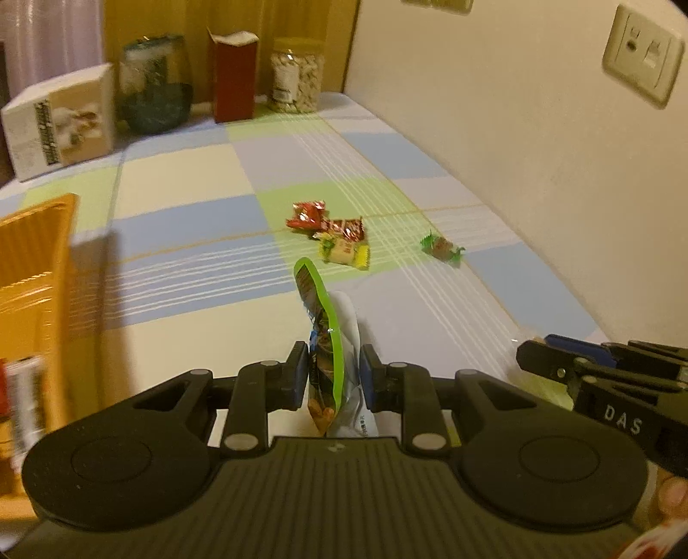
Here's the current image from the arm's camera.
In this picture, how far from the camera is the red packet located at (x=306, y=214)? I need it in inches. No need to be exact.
About 12 inches.

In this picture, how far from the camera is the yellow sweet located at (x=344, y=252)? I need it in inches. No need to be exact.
About 11 inches.

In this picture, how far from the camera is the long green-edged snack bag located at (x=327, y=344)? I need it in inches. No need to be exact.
About 5 inches.

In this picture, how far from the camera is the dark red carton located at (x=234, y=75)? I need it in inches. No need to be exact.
About 17 inches.

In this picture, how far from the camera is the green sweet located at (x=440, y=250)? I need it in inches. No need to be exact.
About 12 inches.

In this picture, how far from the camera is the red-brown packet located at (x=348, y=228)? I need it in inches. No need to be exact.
About 12 inches.

